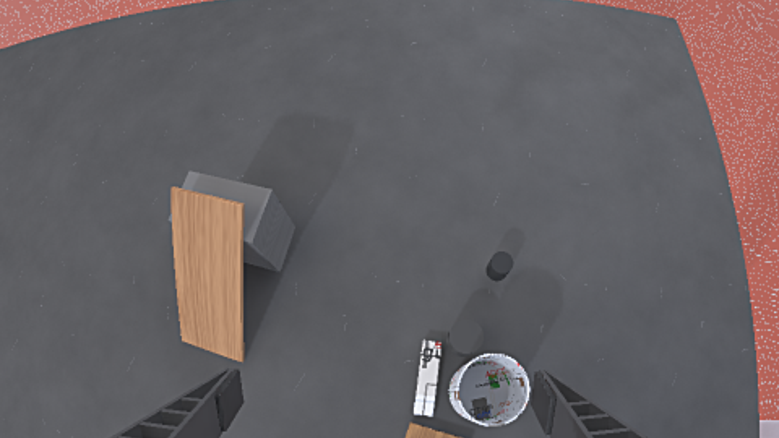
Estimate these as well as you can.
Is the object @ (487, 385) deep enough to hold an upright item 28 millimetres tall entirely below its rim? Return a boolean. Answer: True
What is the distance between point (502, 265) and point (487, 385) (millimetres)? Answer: Roughly 92 millimetres.
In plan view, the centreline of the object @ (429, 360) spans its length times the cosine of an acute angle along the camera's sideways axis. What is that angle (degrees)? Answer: Roughly 82°.
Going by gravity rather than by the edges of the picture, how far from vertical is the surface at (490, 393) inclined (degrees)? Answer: Roughly 90°.
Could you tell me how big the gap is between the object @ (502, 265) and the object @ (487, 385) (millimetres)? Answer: Roughly 66 millimetres.
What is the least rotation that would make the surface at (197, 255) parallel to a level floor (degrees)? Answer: Roughly 44°.
